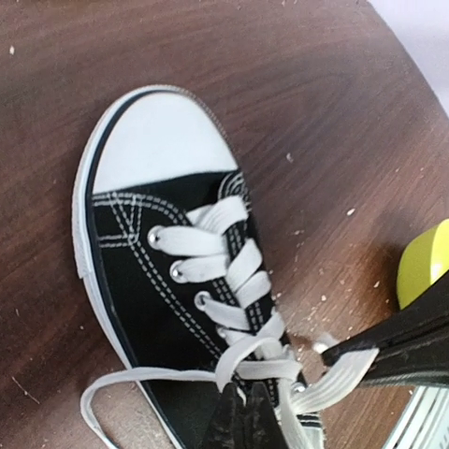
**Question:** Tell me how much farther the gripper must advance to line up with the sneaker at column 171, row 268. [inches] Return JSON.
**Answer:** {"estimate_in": 1.9}

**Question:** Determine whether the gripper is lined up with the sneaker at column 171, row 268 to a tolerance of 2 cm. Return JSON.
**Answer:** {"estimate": false}

